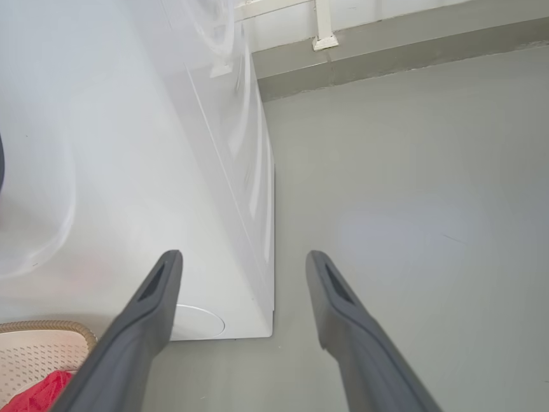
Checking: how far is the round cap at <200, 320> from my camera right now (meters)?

Its depth is about 0.361 meters.

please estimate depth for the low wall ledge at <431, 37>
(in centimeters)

About 77.2 centimeters from the camera.

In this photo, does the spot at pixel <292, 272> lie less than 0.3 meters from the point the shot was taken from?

No.

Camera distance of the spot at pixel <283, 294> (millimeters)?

It's roughly 455 millimeters from the lens.

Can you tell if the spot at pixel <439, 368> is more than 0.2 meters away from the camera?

Yes.

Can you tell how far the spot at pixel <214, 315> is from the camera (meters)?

That's 0.350 meters.

